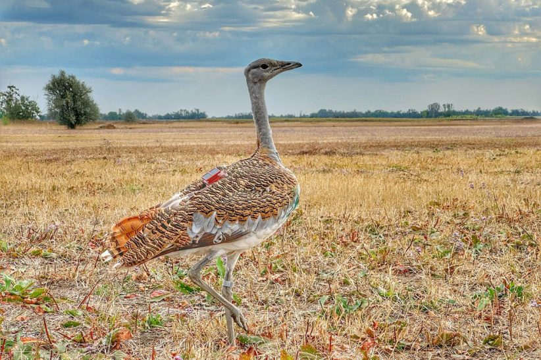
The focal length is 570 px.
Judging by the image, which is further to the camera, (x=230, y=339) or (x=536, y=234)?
(x=536, y=234)

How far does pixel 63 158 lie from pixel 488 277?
66.0 ft

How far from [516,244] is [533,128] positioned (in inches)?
2372

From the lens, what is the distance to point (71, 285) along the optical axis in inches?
262

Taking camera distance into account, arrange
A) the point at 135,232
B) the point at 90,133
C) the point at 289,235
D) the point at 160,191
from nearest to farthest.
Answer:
the point at 135,232
the point at 289,235
the point at 160,191
the point at 90,133

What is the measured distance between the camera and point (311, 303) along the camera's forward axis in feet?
20.2

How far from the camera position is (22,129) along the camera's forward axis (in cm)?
6631

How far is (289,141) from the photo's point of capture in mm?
38469

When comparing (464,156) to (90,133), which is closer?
(464,156)

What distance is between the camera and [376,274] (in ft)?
22.6

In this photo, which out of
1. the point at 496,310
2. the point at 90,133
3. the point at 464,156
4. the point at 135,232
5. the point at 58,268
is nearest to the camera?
the point at 135,232

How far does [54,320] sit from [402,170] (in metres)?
13.3

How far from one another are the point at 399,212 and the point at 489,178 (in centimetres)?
573

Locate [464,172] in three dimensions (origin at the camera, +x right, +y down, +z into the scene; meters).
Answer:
(5.69, -0.23, 16.64)

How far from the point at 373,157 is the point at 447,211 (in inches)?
495

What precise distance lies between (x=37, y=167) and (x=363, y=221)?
1316 centimetres

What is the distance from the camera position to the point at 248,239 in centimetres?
481

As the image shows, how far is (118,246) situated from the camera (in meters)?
4.77

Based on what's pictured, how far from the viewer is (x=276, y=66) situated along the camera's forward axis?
19.7ft

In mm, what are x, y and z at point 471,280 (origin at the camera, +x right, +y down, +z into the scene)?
(2380, 1184, 6703)

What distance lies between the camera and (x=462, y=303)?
6027 mm

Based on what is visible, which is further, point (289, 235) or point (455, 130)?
point (455, 130)

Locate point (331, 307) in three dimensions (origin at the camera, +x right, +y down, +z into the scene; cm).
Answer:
(63, 132, 588)
